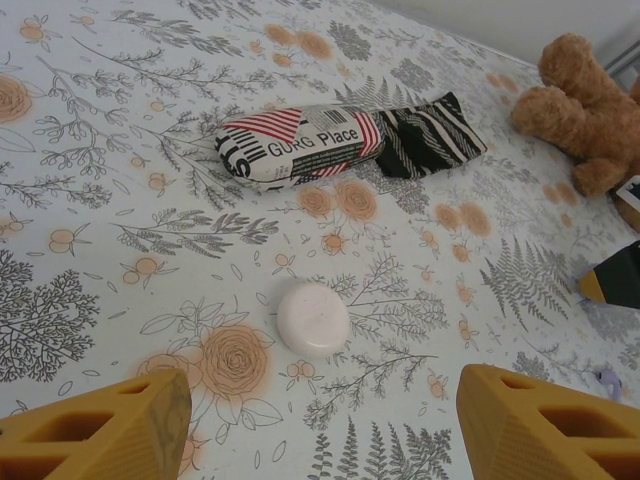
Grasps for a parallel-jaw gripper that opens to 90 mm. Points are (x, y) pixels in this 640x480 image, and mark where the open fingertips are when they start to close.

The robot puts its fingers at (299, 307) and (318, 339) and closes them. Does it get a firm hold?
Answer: No

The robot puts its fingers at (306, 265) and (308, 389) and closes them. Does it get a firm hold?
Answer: Yes

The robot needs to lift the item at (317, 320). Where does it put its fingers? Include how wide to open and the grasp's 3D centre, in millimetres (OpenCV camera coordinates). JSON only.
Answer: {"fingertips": [[281, 278], [337, 369]], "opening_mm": 71, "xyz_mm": [-4, 56, 264]}

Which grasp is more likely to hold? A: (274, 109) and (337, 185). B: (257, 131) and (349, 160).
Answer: A

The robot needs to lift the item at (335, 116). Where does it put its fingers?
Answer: [[270, 108], [320, 192]]

